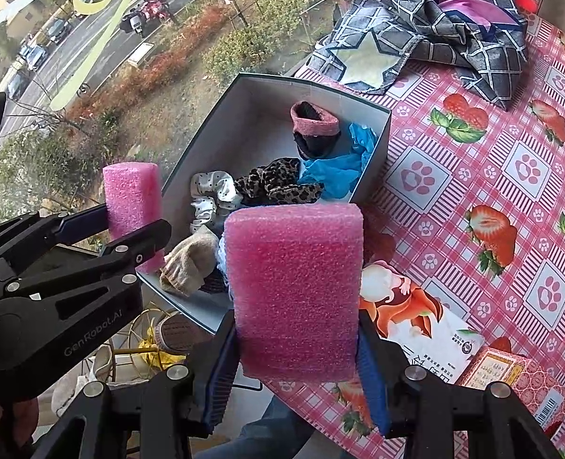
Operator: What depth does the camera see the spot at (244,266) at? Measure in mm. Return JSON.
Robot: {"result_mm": 99}
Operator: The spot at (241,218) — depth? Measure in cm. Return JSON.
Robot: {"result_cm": 10.0}
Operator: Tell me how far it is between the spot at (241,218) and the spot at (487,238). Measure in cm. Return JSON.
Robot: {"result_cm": 33.0}
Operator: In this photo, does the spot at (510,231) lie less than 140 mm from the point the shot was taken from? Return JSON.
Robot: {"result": false}
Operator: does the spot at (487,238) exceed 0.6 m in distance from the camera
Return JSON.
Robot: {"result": false}
